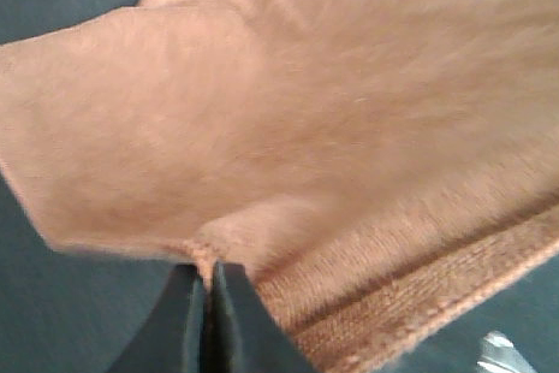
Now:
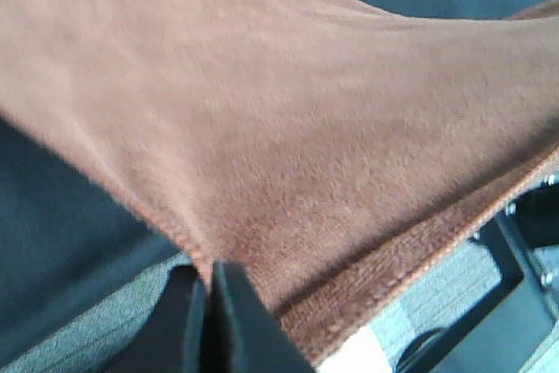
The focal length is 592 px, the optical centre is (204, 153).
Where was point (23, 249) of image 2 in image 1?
out of view
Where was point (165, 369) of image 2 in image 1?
on the gripper
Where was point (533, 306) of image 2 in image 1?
out of view
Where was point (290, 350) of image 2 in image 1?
on the gripper
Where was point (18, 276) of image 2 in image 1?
out of view
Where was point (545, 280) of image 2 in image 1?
out of view
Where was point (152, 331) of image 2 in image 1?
on the gripper
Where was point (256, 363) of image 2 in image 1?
on the gripper
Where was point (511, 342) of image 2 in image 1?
out of view
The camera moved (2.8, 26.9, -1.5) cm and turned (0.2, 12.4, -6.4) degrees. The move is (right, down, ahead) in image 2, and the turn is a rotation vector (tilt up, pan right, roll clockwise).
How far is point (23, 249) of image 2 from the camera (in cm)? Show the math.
Match in image 1: out of view, so can't triangulate
Estimated depth ≈ 37.3 cm
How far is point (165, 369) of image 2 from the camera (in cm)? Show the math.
Match in image 1: it moves with the camera, so can't triangulate
Estimated depth ≈ 7.9 cm
